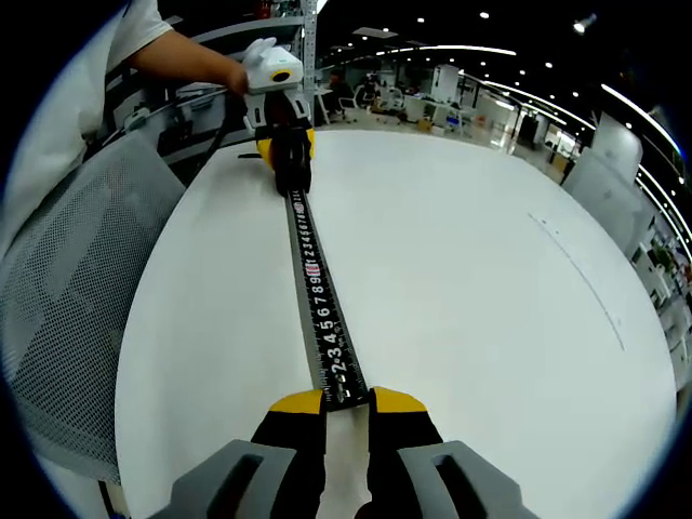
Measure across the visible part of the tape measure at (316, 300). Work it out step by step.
True span ≈ 2.8 cm
Edge pixels: (299, 306), (336, 294)
Span in pixels = √((336 − 299)² + (306 − 294)²) = 39 px
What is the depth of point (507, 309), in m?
0.16
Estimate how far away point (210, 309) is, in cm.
15.2
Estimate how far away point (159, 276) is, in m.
0.17
